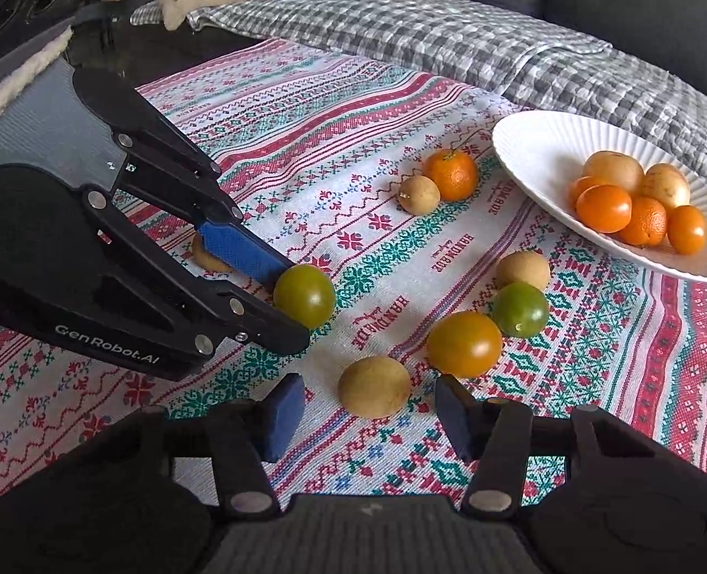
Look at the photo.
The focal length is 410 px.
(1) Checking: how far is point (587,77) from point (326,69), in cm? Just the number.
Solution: 31.6
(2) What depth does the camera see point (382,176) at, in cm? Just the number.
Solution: 27.8
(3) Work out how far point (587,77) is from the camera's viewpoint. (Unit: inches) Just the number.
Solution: 14.2
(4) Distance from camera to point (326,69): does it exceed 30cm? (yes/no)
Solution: Yes.
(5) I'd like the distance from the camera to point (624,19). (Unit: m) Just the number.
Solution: 0.566
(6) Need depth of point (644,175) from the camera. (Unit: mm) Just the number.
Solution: 232
